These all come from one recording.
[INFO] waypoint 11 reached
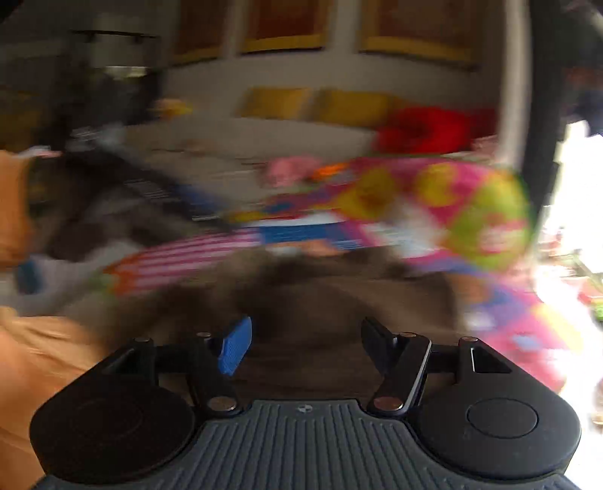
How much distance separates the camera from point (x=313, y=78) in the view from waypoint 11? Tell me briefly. I'd say 1.50 m.
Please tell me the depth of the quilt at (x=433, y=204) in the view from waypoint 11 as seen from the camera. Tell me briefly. Estimated at 0.68 m.
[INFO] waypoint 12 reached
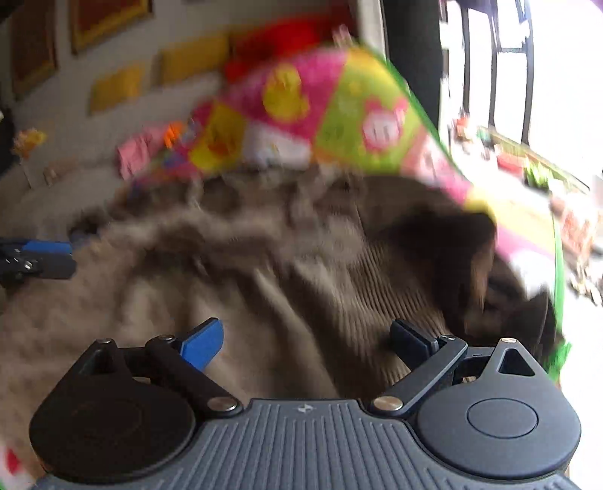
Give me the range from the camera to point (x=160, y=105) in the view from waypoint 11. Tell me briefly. Roughly 1.93 m.
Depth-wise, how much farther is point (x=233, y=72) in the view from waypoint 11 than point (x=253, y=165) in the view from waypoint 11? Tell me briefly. The gap is 0.35 m.
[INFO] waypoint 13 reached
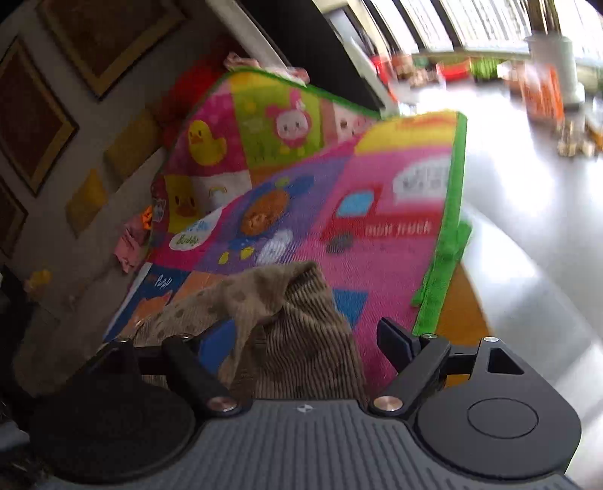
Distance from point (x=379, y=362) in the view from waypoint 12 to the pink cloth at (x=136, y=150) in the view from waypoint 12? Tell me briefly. Roughly 1.08 m.
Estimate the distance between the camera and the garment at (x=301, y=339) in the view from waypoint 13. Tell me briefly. Looks like 0.17 m.
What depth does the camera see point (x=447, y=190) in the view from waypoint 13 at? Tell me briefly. Around 0.21 m.
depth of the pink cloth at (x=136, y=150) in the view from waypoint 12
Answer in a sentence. The pink cloth at (x=136, y=150) in the view from waypoint 12 sits about 0.86 m away.
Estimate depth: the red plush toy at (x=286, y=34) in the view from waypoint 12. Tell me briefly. Somewhere near 0.81 m.
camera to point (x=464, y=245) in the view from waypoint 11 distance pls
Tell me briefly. It's roughly 0.65 m from the lens.
